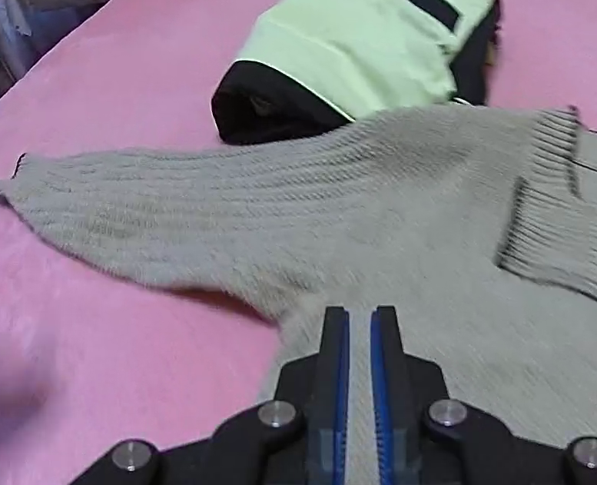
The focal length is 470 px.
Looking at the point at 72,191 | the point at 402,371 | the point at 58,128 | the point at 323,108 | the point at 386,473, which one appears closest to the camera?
the point at 386,473

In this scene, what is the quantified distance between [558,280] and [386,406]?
27.5 centimetres

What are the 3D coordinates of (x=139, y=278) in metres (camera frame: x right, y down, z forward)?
(-0.133, 0.032, 0.376)

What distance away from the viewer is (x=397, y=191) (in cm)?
37.6

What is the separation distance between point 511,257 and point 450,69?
0.194 metres

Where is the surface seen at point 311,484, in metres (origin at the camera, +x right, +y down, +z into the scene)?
(0.001, 0.040, 0.070)

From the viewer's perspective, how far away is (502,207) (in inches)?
13.77

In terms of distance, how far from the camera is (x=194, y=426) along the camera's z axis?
0.296 metres

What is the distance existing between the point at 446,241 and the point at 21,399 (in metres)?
0.369

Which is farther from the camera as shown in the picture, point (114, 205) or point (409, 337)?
point (114, 205)

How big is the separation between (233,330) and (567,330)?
235 mm

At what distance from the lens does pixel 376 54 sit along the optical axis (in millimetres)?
431

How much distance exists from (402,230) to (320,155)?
10.2 centimetres

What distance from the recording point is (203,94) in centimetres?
53.8

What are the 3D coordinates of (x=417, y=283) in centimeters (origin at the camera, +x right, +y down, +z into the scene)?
(8.3, 2.9, 32.3)

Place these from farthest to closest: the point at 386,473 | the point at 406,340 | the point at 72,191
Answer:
the point at 72,191
the point at 406,340
the point at 386,473

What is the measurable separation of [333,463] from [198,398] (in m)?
0.257

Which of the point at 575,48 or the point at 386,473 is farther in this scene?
the point at 575,48

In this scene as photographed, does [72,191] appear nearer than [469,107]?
No

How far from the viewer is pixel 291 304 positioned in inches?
12.86

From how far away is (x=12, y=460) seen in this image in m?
0.292

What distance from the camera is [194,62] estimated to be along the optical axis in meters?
0.592

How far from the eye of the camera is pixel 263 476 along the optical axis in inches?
2.81
